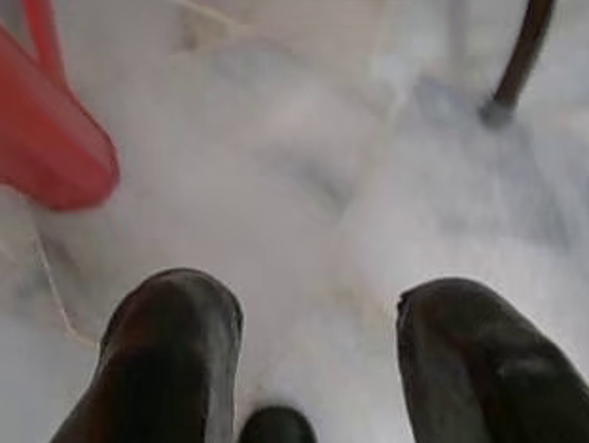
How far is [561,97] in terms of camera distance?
698 millimetres

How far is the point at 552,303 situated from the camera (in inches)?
26.30

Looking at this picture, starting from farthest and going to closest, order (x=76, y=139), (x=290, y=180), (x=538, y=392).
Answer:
1. (x=290, y=180)
2. (x=76, y=139)
3. (x=538, y=392)

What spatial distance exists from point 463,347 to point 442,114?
25.03 inches

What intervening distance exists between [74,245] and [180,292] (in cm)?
60.4

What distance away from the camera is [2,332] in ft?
2.14

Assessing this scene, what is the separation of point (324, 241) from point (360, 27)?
201mm

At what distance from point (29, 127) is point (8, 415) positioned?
0.27m

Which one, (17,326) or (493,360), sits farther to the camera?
(17,326)

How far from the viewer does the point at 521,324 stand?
8.1cm

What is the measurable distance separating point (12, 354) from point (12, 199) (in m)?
0.14

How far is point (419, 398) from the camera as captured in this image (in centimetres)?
9.4

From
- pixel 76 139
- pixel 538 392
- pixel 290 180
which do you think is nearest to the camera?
pixel 538 392

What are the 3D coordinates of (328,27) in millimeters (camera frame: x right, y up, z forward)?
(30, 178, 704)

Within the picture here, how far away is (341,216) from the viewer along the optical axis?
675 millimetres

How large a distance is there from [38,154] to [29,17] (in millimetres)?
108

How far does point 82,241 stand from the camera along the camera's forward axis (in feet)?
2.19

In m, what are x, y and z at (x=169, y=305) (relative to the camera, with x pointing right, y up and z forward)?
(-0.014, -0.009, 0.085)

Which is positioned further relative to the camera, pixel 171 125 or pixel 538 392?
pixel 171 125

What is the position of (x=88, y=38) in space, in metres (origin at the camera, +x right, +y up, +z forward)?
(-0.190, 0.167, 0.699)

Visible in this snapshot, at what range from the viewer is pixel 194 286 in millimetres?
92

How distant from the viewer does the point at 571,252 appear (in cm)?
67.6

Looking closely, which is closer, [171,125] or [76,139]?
[76,139]
